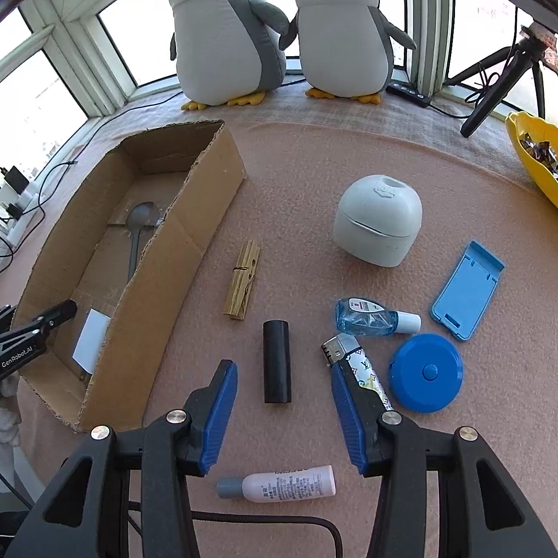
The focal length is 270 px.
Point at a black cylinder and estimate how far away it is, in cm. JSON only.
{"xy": [277, 361], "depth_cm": 15.7}
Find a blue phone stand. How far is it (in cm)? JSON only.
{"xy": [467, 289], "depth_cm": 15.9}
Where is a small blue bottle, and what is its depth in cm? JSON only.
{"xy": [372, 322], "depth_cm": 14.6}
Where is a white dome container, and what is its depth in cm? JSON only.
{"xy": [376, 219], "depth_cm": 13.6}
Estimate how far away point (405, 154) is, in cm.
22.2
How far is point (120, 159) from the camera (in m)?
0.24
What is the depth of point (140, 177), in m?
0.27
